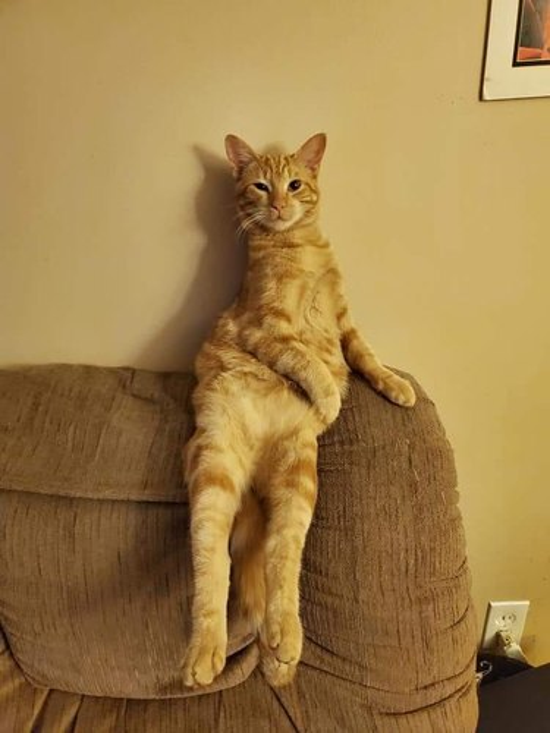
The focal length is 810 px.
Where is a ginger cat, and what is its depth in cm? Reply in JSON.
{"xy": [267, 411], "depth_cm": 102.8}
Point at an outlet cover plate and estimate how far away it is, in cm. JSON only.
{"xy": [503, 620], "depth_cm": 132.0}
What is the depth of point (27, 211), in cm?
108.7
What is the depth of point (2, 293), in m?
1.134
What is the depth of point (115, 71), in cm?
102.1
